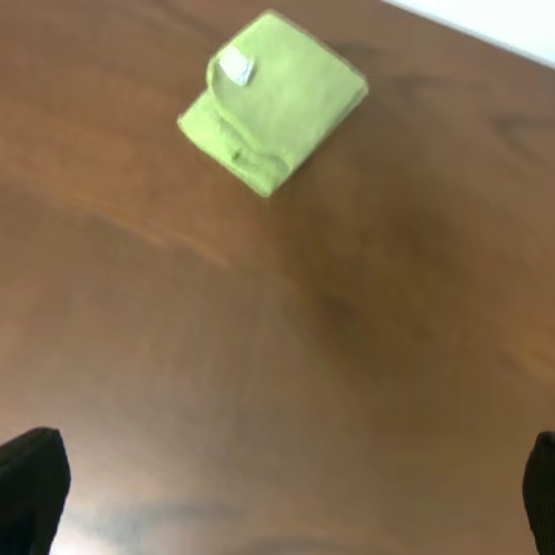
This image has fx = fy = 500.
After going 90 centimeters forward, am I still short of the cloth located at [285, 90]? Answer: Nope.
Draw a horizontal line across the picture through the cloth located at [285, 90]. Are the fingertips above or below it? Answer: Below.
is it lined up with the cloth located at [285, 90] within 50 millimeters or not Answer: Yep.
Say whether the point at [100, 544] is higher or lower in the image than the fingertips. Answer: Lower.
